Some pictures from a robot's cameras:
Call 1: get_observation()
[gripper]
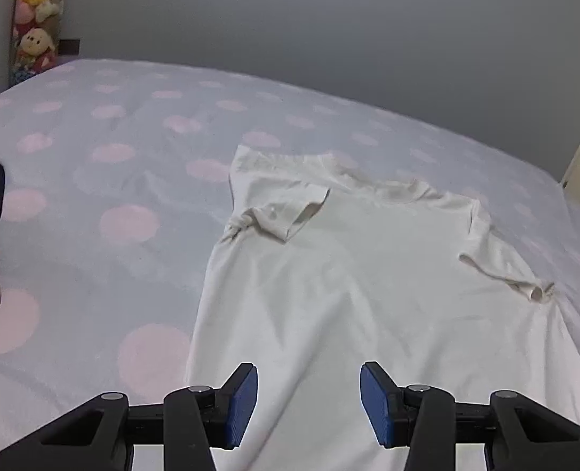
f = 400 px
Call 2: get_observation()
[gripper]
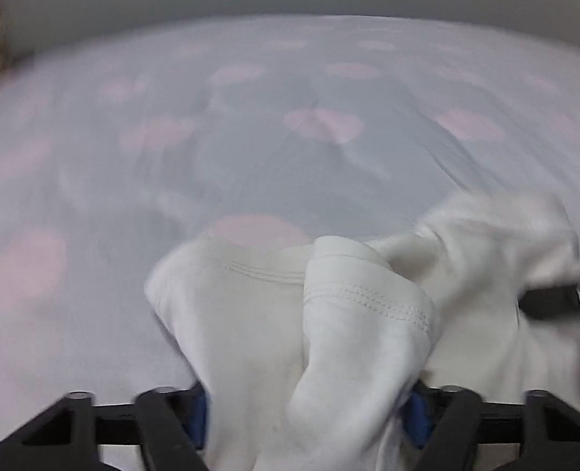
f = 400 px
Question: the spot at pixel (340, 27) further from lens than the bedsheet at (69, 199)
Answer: Yes.

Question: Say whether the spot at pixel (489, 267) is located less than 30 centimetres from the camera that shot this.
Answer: Yes.

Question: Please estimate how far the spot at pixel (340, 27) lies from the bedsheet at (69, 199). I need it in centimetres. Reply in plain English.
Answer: It comes to 62.3 centimetres.

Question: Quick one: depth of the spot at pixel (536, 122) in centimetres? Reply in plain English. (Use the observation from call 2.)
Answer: The camera is 36.8 centimetres from the spot at pixel (536, 122).

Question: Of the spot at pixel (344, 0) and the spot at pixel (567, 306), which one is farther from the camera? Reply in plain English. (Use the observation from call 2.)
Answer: It would be the spot at pixel (344, 0).

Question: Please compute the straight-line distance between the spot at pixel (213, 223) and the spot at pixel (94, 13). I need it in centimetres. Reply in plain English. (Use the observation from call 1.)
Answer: Around 163.8 centimetres, point to point.

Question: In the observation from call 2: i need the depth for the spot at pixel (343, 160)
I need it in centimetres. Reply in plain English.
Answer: 29.7 centimetres.

